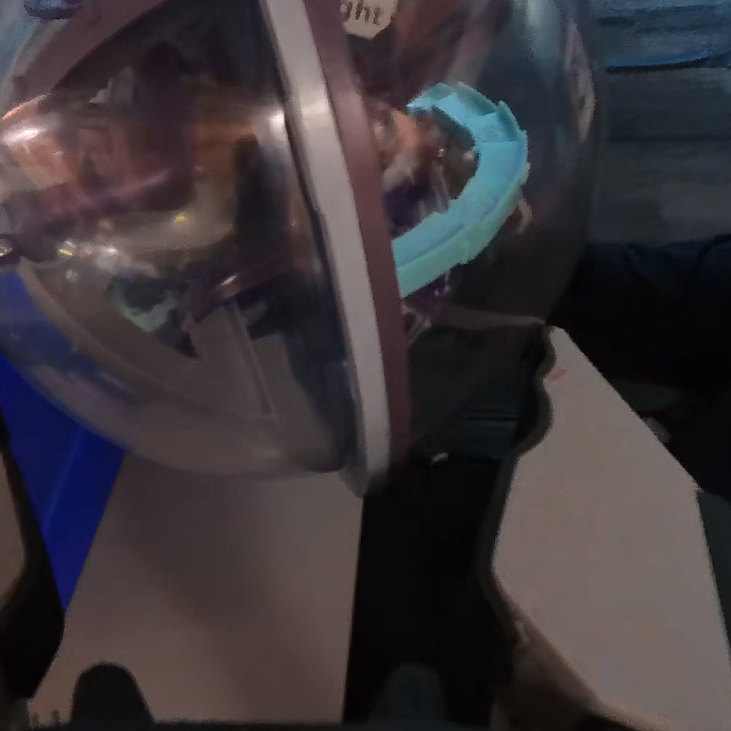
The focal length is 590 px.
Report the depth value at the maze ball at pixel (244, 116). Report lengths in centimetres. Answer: ~8.1 centimetres
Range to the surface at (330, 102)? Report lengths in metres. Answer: ~0.073 metres
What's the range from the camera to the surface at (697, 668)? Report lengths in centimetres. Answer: ~6.9 centimetres
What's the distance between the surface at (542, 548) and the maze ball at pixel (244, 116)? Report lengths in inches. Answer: ~2.7 inches
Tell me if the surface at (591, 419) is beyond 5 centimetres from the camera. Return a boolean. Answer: true
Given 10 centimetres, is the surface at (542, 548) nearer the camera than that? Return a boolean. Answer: true
